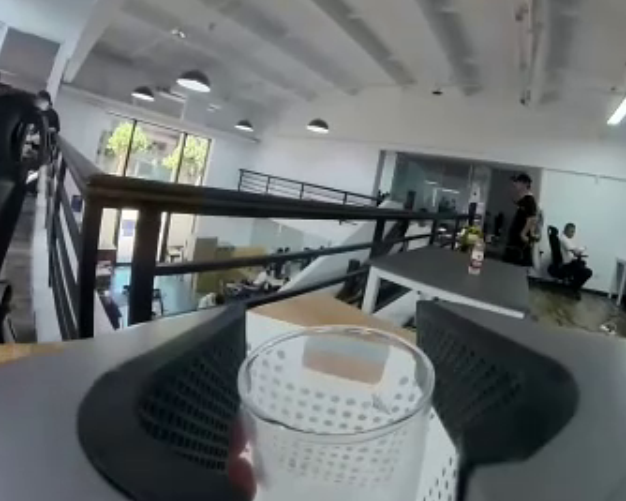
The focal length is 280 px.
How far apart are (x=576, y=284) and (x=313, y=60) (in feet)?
21.510

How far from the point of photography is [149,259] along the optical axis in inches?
28.51

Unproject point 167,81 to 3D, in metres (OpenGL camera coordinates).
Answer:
(-3.801, 4.041, -5.866)

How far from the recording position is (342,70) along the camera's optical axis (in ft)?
18.136

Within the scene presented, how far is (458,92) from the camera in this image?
4.992 m

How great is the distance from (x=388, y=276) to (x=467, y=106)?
5503mm

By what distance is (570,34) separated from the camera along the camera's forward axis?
202.3cm

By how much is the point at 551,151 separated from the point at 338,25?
4.707 m

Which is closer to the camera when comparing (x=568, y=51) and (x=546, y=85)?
(x=568, y=51)

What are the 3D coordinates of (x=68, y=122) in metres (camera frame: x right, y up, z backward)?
(-5.559, 2.442, -4.793)

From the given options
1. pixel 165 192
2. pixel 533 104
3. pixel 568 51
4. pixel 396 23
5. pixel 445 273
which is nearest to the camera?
pixel 165 192

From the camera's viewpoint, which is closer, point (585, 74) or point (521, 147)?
point (585, 74)

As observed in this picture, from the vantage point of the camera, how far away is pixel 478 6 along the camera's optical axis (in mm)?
2310

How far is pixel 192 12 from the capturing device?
354.7 cm

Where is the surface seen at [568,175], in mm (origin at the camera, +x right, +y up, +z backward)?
(4892, 1124, -4100)

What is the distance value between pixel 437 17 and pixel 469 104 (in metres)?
2.751

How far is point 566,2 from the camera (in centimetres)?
156.4

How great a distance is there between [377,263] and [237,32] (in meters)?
5.172

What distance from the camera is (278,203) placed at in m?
1.049

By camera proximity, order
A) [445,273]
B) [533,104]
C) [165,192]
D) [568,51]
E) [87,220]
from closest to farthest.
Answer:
[87,220]
[165,192]
[445,273]
[568,51]
[533,104]

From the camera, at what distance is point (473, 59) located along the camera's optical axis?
3.611m

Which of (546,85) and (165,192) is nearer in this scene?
(165,192)

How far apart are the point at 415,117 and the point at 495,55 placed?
8.051 ft
